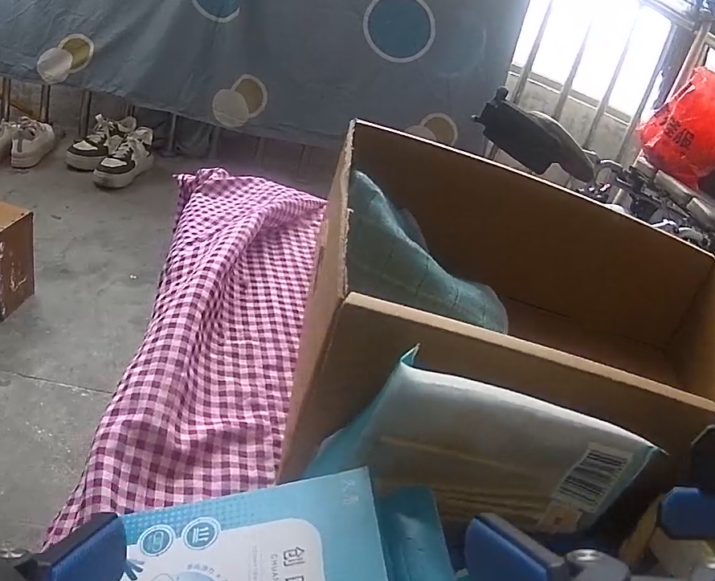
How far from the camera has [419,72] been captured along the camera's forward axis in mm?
1716

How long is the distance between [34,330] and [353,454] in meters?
0.972

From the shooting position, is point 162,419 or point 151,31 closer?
point 162,419

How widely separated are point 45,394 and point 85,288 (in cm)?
32.6

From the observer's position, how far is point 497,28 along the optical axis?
5.432ft

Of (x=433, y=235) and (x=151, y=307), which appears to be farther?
(x=151, y=307)

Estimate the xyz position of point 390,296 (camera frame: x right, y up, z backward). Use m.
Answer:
(0.023, -0.004, -0.414)

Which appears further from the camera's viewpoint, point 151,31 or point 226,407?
point 151,31

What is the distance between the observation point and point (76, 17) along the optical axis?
1.527 metres

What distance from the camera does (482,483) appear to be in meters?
0.229

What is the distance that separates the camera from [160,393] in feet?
0.946

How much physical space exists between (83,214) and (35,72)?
24.29 inches

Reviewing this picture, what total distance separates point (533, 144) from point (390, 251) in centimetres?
110.2

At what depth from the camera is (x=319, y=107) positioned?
1754 millimetres

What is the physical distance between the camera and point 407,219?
483mm

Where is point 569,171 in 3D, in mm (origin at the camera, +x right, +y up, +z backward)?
(537, 310, -1435)

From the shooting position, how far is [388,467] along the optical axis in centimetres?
22.7
